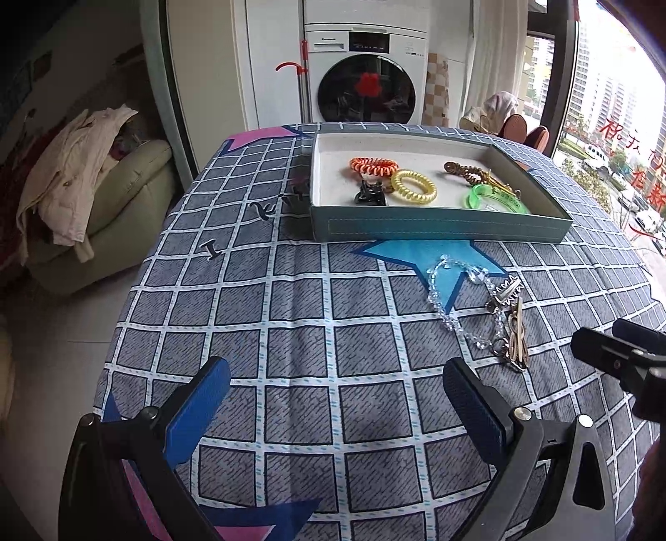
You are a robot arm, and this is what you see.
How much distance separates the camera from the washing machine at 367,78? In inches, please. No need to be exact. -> 39in
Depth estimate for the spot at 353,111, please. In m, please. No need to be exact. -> 1.12m
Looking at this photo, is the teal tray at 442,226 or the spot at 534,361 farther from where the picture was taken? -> The teal tray at 442,226
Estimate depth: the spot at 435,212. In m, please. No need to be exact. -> 0.19m
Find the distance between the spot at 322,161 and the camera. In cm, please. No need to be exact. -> 32cm
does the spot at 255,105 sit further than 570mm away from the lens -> Yes
